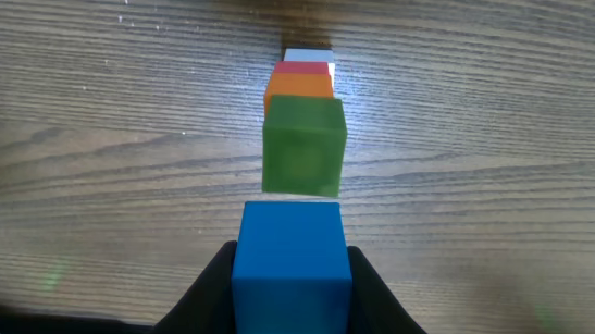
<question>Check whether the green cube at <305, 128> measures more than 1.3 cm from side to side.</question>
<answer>Yes.</answer>
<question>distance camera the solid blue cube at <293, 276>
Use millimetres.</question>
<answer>75 mm.</answer>
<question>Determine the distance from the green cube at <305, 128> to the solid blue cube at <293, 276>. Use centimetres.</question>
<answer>5.1 cm.</answer>
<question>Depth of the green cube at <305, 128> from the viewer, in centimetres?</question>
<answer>11.2 cm.</answer>
